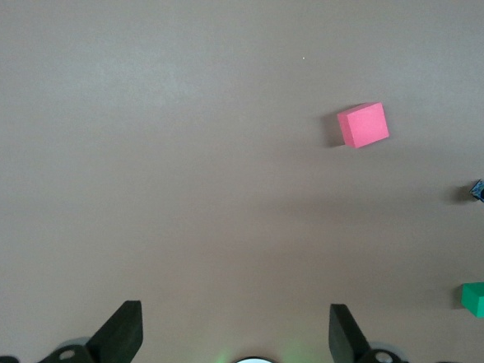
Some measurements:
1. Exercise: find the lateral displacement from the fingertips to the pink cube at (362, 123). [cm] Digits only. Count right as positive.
18.6
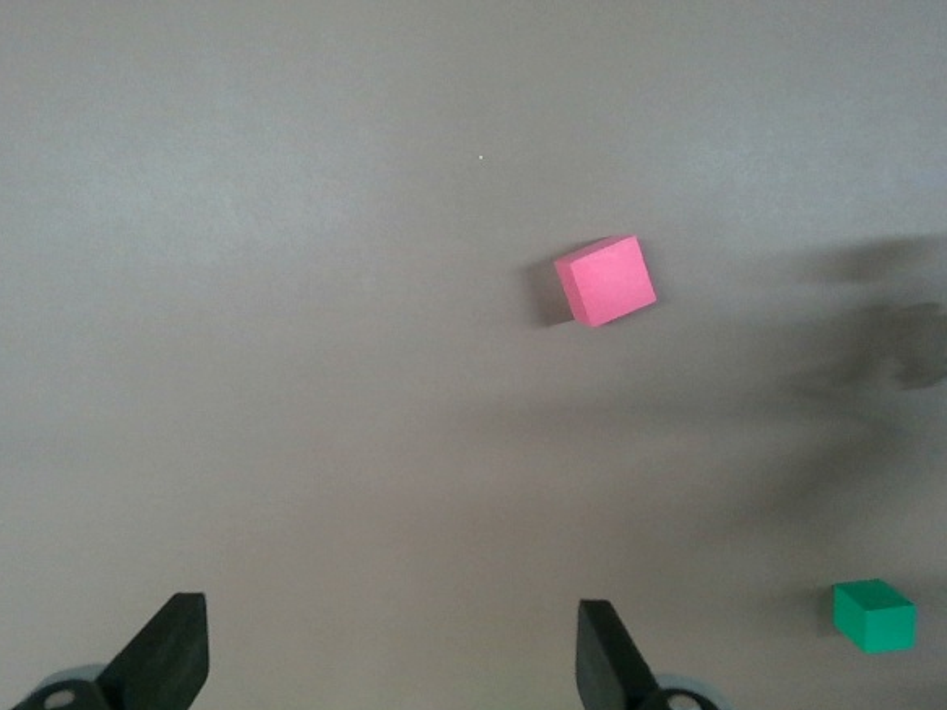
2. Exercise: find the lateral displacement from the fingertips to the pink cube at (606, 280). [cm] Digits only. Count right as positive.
15.6
